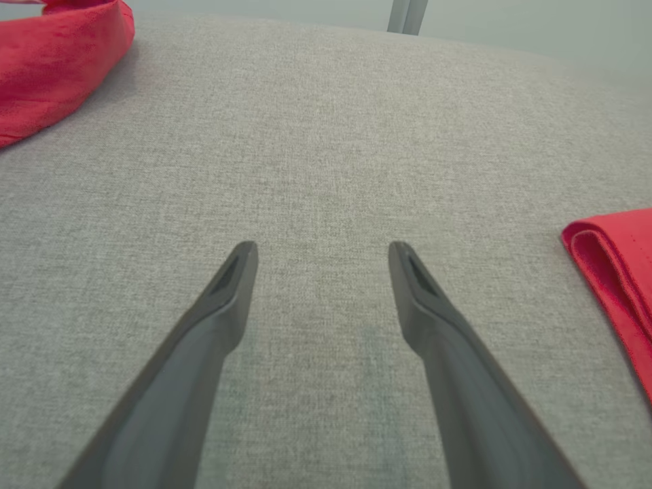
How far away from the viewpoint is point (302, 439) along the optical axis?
0.112 meters

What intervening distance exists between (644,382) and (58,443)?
0.708 ft

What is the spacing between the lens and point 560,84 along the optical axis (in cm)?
29.4

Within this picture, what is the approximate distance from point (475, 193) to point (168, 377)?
17.2 cm

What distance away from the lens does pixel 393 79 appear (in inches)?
9.99

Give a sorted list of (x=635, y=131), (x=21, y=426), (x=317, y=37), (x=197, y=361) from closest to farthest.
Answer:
1. (x=197, y=361)
2. (x=21, y=426)
3. (x=635, y=131)
4. (x=317, y=37)

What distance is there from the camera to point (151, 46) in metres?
0.254

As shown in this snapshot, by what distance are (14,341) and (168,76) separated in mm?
189

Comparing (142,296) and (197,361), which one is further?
(142,296)

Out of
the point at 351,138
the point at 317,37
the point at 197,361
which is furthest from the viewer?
the point at 317,37

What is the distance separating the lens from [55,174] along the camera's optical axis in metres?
0.157

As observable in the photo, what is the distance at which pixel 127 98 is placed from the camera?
0.201m

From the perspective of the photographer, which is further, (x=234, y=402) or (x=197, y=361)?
(x=234, y=402)

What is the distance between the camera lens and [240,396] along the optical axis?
115 mm

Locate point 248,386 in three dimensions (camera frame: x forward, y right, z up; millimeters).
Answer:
(117, -27, -50)

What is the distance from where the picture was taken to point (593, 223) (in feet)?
0.501

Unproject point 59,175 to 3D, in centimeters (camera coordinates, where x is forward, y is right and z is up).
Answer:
(15.7, -13.3, 3.5)

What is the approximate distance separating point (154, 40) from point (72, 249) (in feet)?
0.715

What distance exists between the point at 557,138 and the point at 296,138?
0.587ft

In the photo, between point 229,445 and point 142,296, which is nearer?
point 229,445

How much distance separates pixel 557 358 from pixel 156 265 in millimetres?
169

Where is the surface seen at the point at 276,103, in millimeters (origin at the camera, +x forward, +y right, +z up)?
(214, -33, 93)

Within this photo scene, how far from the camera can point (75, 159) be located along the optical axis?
164 mm
